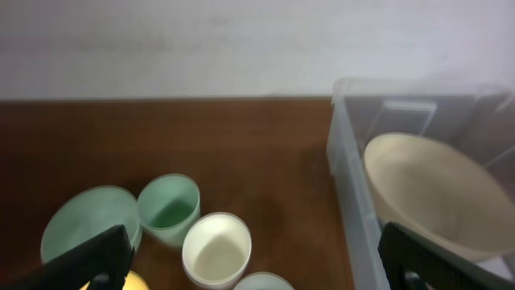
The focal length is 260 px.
How far do I shift left or right to line up with the cup at (169, 200)?
[a] right 5.1 inches [b] left 5.1 inches
b
How deep is the cup at (169, 200) relative to the fingertips, in the gripper's pointing direction?
[a] 16.6 inches [b] 9.2 inches
b
